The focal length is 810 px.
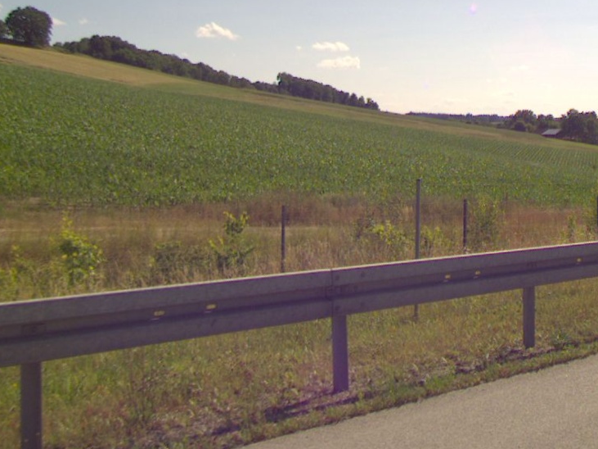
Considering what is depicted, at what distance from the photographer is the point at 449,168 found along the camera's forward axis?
65.9 metres

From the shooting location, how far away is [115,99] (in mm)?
77622

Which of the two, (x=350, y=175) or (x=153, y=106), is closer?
(x=350, y=175)

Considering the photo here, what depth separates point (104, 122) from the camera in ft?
195

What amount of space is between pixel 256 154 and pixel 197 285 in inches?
1795

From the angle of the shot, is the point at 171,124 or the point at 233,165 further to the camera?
the point at 171,124

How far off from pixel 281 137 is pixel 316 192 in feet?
94.8

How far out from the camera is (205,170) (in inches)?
1754

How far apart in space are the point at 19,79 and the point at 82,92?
7.87 meters

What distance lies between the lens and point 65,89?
259ft

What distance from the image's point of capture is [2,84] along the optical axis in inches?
2959

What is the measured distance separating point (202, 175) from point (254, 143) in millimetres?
18066

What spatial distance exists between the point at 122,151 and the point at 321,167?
13.4 meters

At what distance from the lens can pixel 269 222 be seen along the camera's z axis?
32.5 m

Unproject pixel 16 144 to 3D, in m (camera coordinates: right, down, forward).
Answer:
(-14.58, -4.09, 43.56)

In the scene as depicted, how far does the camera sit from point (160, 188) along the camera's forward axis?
35.9 metres

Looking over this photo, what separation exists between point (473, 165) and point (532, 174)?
19.9ft

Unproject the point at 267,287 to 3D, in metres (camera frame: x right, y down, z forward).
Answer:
(-0.37, 0.76, 10.49)

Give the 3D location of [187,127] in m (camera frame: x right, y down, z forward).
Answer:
(-8.64, -7.39, 64.48)

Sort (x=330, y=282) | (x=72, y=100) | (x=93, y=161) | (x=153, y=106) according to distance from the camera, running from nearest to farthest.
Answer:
1. (x=330, y=282)
2. (x=93, y=161)
3. (x=72, y=100)
4. (x=153, y=106)

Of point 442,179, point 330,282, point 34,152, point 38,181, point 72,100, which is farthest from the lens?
point 72,100

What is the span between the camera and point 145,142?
52350 millimetres

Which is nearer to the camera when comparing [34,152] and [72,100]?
[34,152]
